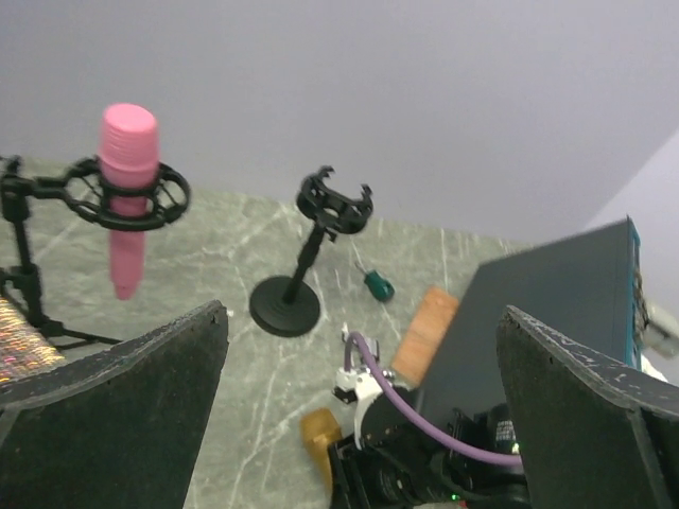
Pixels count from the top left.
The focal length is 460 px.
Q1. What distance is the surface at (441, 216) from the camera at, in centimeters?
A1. Around 98.8 centimeters.

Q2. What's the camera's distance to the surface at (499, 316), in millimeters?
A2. Around 696 millimeters.

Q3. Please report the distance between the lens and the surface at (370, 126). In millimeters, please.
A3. Around 802 millimeters.

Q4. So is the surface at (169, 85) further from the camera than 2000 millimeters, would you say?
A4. No.

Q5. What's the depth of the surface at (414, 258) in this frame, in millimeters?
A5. Around 909 millimeters.

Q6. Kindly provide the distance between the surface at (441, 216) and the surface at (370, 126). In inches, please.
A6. Around 11.4 inches.

